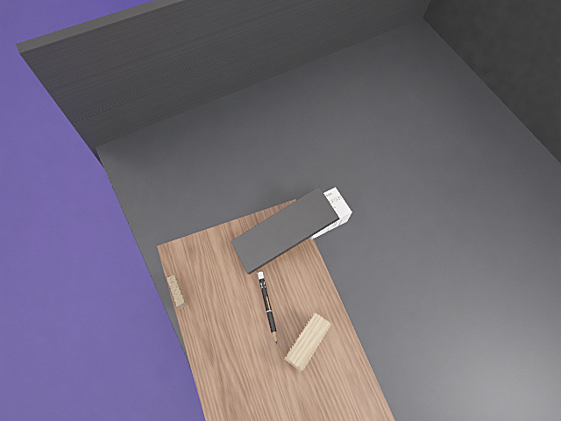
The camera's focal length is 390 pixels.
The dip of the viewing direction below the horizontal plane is 66°.
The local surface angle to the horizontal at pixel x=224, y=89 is 90°.
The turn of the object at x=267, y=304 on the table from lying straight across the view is 76°.
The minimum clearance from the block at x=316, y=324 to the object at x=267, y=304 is 2 cm.
